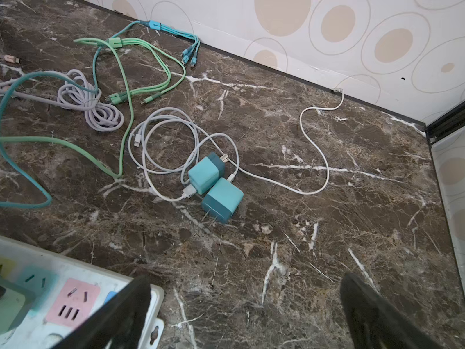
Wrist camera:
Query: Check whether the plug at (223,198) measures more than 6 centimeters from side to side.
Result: No.
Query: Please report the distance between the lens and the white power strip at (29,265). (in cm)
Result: Approximately 19.0 centimeters.
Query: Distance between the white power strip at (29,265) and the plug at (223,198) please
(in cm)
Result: Approximately 20.1 centimeters.
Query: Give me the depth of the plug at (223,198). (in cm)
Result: Approximately 25.6 centimeters.
